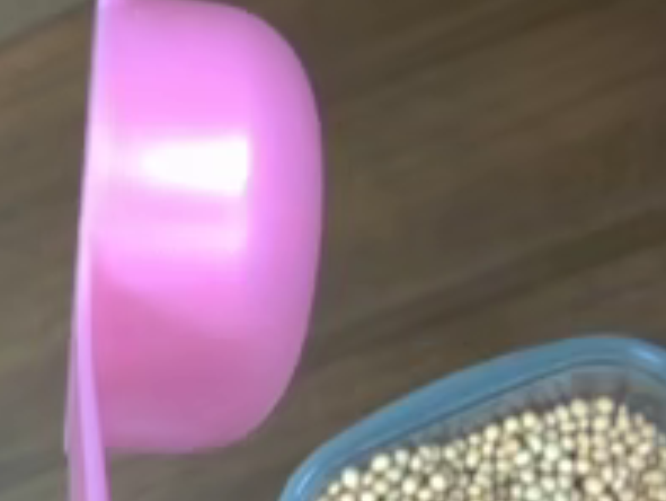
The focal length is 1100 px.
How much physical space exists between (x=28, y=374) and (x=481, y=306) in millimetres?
207

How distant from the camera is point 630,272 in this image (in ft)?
1.60

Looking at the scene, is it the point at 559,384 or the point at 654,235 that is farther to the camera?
the point at 654,235

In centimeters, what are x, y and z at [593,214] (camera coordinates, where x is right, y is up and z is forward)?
(10.8, 1.5, 50.0)

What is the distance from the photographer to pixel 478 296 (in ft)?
1.61

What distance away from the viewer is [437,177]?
0.52 metres

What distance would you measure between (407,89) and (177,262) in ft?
1.38

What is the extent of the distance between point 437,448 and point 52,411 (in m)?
0.18

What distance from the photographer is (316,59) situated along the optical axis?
54.8 centimetres

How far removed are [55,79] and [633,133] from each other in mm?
280

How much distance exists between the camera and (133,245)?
0.12m

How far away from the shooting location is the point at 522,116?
52.3cm

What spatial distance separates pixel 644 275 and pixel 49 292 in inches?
10.40

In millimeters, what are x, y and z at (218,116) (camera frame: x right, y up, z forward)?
(-14, 15, 128)

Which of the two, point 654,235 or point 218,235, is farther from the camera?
point 654,235

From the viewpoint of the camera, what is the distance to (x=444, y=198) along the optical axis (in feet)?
1.68

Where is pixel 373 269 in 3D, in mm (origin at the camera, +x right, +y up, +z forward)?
(16, -9, 501)

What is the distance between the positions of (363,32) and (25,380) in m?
0.23

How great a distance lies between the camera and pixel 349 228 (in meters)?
0.51

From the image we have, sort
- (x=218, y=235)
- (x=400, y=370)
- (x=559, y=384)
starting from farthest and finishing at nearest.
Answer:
(x=400, y=370)
(x=559, y=384)
(x=218, y=235)

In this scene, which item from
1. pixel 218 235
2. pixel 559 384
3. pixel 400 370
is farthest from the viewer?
pixel 400 370

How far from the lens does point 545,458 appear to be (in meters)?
0.42
